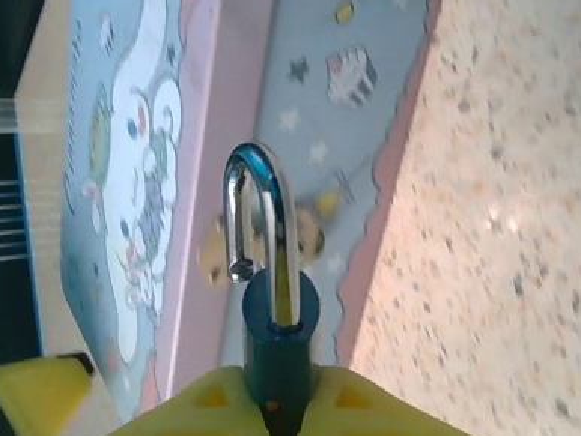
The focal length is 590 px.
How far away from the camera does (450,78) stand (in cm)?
17.1

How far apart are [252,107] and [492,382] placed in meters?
0.102

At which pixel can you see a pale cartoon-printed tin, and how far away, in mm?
(149, 107), 169 mm

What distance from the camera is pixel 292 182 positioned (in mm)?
166

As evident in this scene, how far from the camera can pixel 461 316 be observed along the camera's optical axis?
0.580 ft

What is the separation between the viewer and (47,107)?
2.071 ft

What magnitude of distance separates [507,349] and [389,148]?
0.220 ft

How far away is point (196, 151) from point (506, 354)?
0.330 feet

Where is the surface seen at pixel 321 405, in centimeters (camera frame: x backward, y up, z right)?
(-8.1, -2.5, 0.4)

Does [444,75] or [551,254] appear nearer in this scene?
[551,254]

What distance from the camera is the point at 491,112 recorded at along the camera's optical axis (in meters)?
0.161

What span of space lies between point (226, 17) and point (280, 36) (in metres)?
0.016

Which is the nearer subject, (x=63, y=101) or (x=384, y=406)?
(x=384, y=406)

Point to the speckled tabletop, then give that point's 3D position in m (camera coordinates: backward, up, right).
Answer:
(578, 121), at (-0.141, 0.023, 0.069)

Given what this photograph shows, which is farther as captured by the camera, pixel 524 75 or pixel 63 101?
pixel 63 101

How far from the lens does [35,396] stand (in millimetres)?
210

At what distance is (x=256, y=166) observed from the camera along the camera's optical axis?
0.082 meters

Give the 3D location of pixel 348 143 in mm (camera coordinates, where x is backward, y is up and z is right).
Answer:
(-172, 22, 17)

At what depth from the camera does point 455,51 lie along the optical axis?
0.169 meters
